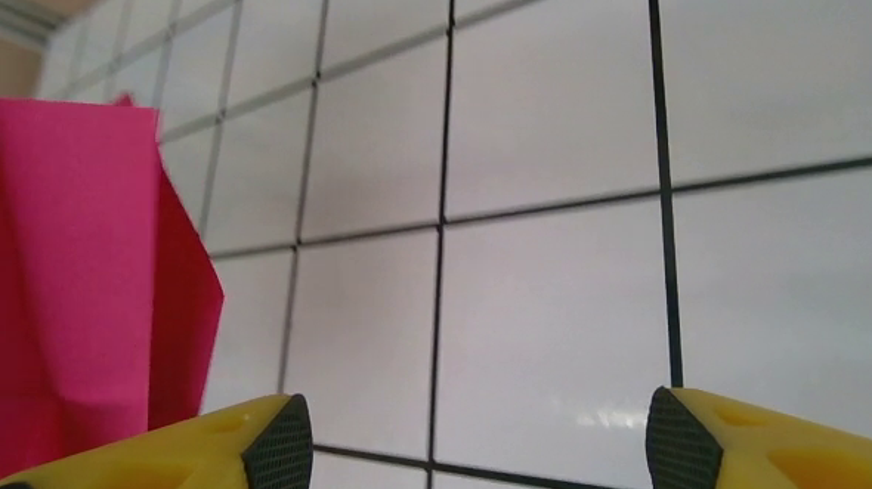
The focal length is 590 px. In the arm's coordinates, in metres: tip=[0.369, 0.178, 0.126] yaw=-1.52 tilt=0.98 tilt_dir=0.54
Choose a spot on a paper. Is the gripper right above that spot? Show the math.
Paper: pixel (83, 260)
Going straight down, the gripper lands at: (694, 421)
Offset right in the image ≈ -0.138 m
Offset up in the image ≈ 0.048 m
Image right, in the arm's axes = (cos(yaw), sin(yaw)) = (cos(-1.52), sin(-1.52)) = (0.051, -0.999)
Image up, in the arm's axes = (-sin(yaw), cos(yaw)) = (0.999, 0.051)
Move = offset right · image right + offset up · image up = -0.138 · (0.051, -0.999) + 0.048 · (0.999, 0.051) = (0.041, 0.140) m
New position = tip + move = (0.369, 0.178) + (0.041, 0.140) = (0.410, 0.318) m
Distance to move = √(0.041² + 0.140²) = 0.146 m
Lined up (within 0.02 m)? 0.146 ≥ 0.02, so no
